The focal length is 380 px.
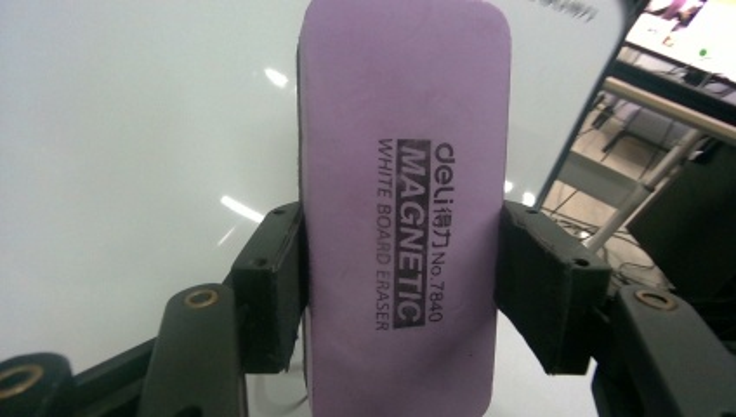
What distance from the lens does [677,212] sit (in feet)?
5.163

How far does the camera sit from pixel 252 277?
7.1 centimetres

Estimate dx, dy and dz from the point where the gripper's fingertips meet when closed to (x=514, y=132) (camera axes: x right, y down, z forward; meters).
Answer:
(0.055, -0.041, 0.050)

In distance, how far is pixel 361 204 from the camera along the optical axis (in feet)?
0.294

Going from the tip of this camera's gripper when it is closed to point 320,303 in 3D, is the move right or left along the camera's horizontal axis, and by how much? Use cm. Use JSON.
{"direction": "left", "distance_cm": 2.0}

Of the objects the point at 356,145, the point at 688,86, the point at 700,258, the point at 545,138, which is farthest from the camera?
the point at 700,258

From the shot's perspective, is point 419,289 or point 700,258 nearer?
point 419,289

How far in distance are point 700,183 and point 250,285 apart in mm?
1983

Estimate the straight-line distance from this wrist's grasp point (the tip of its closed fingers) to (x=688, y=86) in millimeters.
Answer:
1051

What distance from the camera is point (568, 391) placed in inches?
11.88

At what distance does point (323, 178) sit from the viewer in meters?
0.089

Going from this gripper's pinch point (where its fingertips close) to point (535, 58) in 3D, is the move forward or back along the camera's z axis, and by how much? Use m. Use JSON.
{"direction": "forward", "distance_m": 0.053}

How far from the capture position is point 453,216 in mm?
92

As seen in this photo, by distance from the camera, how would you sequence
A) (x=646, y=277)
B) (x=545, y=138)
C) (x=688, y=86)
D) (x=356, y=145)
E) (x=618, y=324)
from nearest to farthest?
1. (x=618, y=324)
2. (x=356, y=145)
3. (x=545, y=138)
4. (x=688, y=86)
5. (x=646, y=277)

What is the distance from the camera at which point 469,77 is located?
0.296 ft

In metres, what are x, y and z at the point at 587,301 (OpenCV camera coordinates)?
(0.042, 0.018, 0.071)

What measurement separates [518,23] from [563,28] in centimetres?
2.0

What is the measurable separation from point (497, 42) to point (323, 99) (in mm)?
44

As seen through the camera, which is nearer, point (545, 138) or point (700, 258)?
point (545, 138)

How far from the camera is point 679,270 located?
1512mm

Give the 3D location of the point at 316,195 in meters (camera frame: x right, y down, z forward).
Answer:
(-0.012, -0.003, 0.089)

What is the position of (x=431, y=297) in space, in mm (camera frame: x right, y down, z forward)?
(16, 22, 92)

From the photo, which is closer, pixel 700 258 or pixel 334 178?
pixel 334 178

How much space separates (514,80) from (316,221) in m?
0.123

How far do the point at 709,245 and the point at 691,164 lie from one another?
0.359 metres

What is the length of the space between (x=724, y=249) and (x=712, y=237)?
0.215 feet

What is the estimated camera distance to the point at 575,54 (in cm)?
16.5
